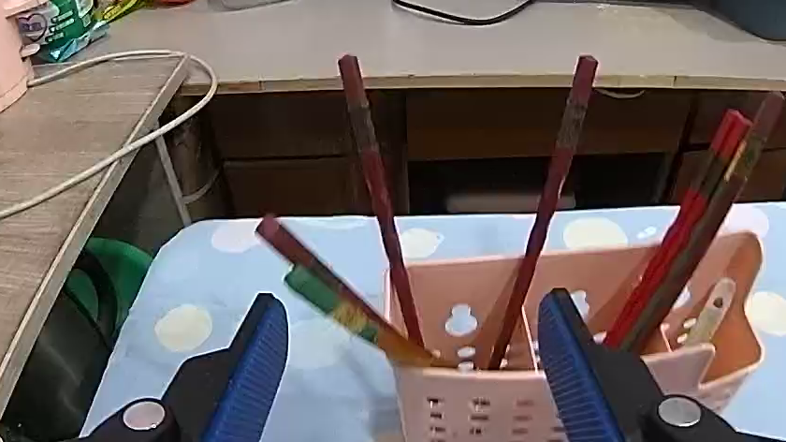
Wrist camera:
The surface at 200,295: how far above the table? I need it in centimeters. 0.0
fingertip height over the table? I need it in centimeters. 23.1
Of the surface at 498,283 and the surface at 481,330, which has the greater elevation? surface at 498,283
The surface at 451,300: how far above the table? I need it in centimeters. 12.0
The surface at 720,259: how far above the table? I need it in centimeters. 12.6
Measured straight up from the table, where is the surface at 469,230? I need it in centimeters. 0.0
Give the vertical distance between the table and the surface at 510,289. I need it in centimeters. 12.4
